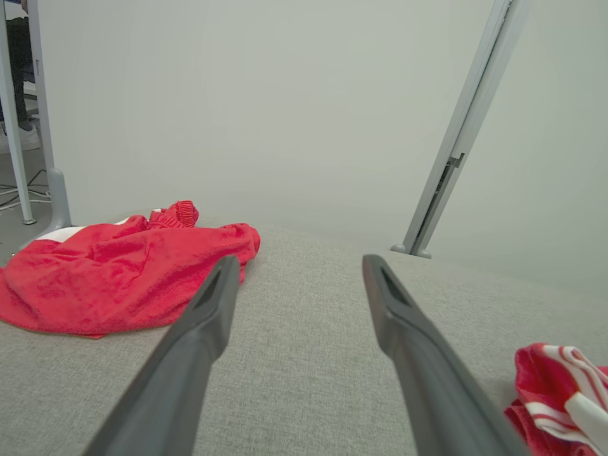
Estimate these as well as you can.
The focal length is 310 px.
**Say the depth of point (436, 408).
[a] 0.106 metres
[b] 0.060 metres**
b

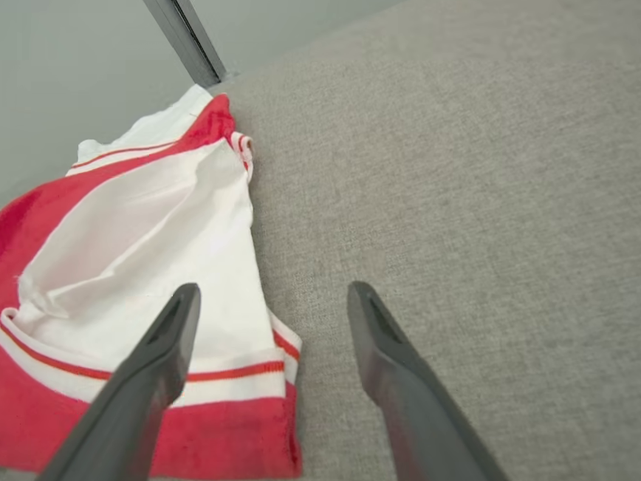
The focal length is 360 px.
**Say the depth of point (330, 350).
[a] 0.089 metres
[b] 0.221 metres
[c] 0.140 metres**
c

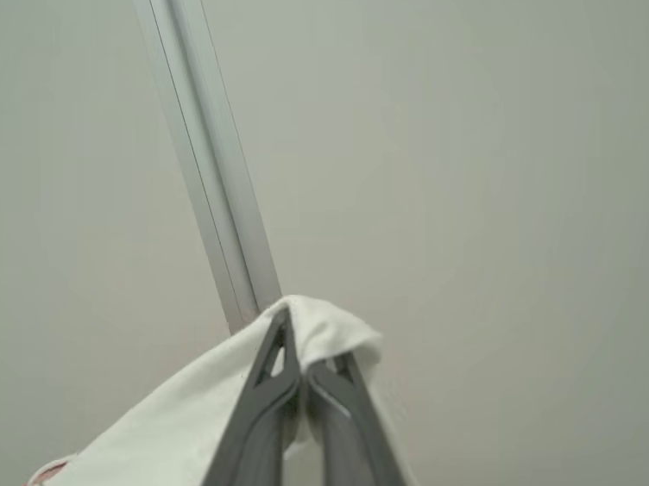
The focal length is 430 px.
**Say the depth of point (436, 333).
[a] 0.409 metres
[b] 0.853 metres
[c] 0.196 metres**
a

